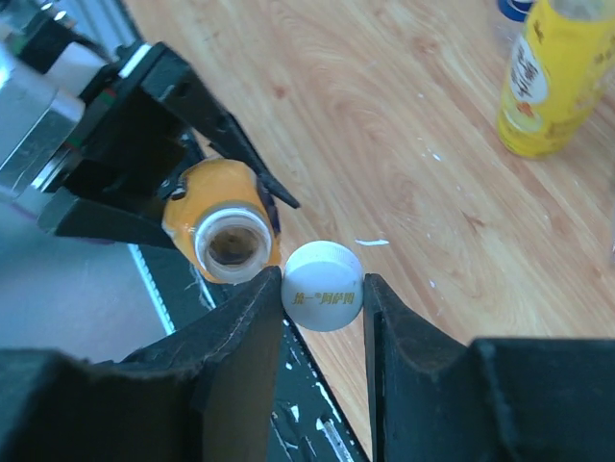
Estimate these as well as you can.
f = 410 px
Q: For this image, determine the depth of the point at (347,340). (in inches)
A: 15.8 in
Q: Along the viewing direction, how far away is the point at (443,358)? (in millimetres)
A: 70 mm
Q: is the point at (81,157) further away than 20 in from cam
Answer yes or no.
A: no
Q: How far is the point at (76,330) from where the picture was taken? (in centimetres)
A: 51.4 cm
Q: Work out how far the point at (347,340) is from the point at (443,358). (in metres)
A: 0.342 m
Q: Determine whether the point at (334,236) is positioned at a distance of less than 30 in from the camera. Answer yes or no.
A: yes
